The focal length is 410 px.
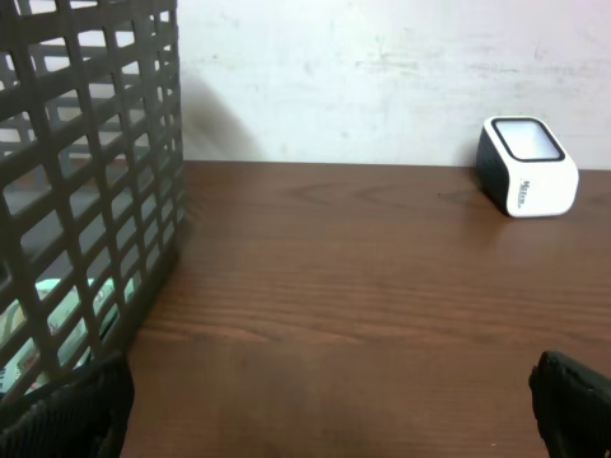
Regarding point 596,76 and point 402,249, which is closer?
point 402,249

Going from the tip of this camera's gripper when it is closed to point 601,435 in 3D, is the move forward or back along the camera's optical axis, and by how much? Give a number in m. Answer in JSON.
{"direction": "back", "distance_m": 0.029}

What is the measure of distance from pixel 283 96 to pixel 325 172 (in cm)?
11.7

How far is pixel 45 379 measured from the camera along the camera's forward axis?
8.10 inches

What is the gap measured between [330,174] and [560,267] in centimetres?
30.5

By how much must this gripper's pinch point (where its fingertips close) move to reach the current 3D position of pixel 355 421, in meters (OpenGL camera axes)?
(0.028, -0.091, -0.171)

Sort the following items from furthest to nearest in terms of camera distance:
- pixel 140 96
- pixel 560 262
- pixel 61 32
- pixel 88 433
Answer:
1. pixel 560 262
2. pixel 140 96
3. pixel 61 32
4. pixel 88 433

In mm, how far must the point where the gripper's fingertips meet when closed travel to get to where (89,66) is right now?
198

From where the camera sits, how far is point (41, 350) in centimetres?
19.7

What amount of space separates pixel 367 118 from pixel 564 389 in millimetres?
526

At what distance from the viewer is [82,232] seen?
0.731ft

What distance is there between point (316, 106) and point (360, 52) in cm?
8.9

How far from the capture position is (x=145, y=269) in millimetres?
328

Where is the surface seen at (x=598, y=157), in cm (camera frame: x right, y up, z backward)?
(43.7, 10.7, -58.7)

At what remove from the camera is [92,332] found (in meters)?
0.247

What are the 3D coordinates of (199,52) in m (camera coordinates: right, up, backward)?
(-0.134, 0.224, -0.531)

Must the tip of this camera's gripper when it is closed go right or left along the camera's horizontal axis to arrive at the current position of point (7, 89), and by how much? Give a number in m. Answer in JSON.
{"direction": "left", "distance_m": 0.115}

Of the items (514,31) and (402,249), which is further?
(514,31)

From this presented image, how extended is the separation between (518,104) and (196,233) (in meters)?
0.457

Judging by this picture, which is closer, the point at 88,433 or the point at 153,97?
the point at 88,433

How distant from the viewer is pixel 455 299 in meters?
0.361

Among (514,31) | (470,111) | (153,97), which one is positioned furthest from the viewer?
(470,111)

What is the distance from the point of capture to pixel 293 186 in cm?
54.9

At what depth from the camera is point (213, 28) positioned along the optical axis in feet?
1.687

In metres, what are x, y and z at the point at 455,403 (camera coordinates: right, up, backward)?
(0.102, -0.119, -0.274)

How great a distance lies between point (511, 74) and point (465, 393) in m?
0.435

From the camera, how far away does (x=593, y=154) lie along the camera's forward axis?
1.919 ft
